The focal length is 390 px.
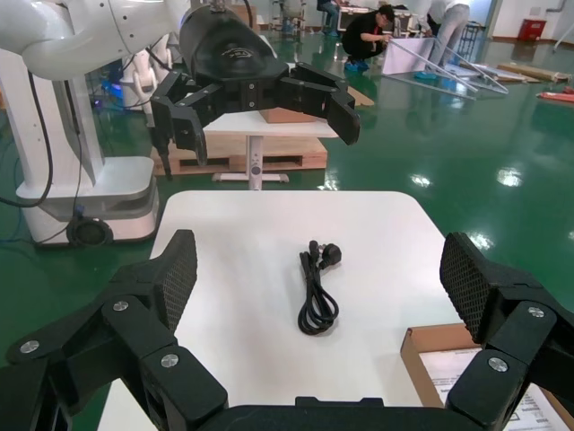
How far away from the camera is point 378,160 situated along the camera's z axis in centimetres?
273.6

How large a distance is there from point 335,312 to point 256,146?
3.183 ft

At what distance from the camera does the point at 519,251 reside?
6.129 ft

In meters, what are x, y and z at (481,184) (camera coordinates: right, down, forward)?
(1.221, -0.194, 2.418)

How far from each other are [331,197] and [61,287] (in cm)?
127.1

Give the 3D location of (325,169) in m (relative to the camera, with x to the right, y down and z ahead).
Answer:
(0.258, -0.310, 2.630)

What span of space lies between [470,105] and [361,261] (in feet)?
11.662

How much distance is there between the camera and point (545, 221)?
207.4 cm

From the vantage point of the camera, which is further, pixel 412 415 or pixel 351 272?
pixel 351 272

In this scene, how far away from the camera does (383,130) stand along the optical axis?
3174mm

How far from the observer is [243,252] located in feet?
2.463

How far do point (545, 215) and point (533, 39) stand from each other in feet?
17.568

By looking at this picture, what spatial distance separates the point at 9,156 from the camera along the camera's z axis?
8.541 feet

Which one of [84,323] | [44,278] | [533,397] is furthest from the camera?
[44,278]

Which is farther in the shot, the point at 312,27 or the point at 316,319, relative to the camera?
the point at 312,27

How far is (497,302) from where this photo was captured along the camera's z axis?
4.45 inches

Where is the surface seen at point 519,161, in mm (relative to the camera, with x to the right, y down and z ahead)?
(1628, -379, 2678)

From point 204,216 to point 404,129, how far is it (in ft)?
8.836

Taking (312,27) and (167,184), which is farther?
(312,27)

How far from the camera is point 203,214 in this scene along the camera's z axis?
0.869 m

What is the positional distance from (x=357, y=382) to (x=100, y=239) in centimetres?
158.0

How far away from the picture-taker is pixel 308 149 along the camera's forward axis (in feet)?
8.328

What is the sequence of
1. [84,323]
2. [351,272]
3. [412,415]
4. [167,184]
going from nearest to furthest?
[412,415] → [84,323] → [351,272] → [167,184]
